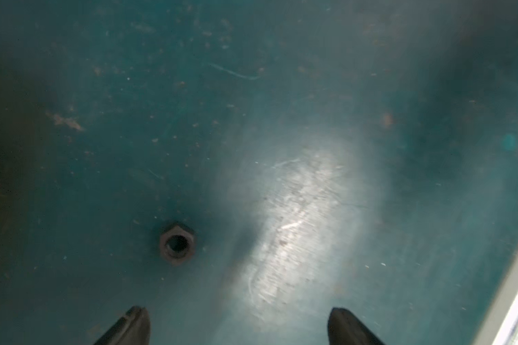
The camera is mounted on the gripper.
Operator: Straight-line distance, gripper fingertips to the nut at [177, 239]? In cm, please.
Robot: 5.0 cm
